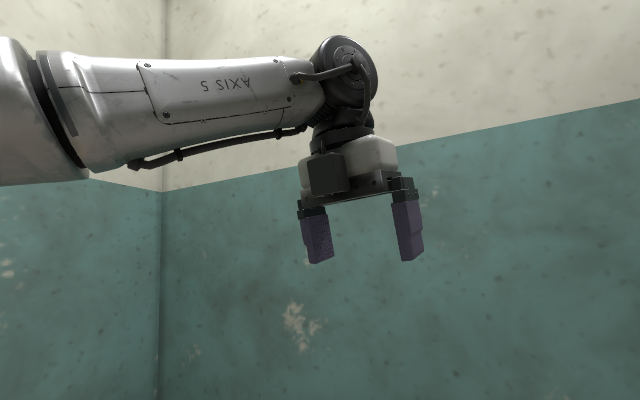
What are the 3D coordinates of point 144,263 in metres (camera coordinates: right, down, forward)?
(-0.744, 0.269, 1.081)

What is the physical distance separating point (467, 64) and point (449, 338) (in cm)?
89.7

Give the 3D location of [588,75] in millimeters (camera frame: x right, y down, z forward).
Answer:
(804, -373, 763)

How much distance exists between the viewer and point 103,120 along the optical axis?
151mm

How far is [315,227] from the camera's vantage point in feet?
0.94

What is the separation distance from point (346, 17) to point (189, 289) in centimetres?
131.0

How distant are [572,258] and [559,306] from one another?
0.14m

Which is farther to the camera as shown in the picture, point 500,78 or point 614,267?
point 500,78

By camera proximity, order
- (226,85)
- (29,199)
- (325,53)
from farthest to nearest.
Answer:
(29,199) → (325,53) → (226,85)

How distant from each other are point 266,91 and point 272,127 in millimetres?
35

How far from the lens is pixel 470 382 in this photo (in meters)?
0.74

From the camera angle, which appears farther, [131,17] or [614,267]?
[131,17]

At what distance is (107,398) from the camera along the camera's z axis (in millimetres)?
886

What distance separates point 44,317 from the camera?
764 mm

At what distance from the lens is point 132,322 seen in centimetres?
100.1

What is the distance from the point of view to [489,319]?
747mm

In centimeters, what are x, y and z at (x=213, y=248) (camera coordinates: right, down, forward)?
(-44.9, 20.5, 107.5)

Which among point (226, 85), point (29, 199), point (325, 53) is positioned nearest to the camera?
point (226, 85)

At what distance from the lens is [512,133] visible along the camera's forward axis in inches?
31.48

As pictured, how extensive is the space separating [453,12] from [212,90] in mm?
1092

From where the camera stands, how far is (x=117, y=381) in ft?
3.03

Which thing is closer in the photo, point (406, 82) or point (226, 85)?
point (226, 85)

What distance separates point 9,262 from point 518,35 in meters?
1.69
